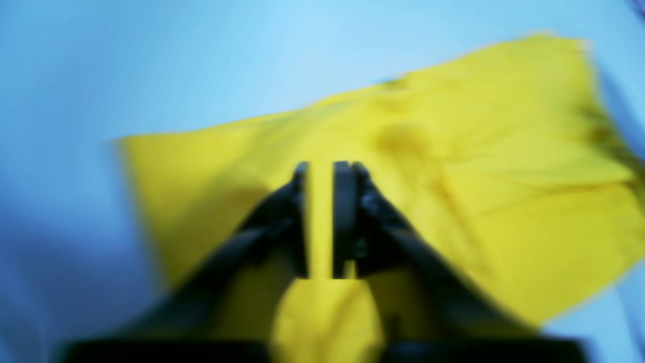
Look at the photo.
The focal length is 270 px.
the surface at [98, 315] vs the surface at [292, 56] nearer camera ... surface at [98, 315]
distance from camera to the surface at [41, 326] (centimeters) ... 16
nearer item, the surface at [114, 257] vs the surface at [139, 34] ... surface at [114, 257]
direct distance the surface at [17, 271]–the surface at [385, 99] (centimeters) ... 28
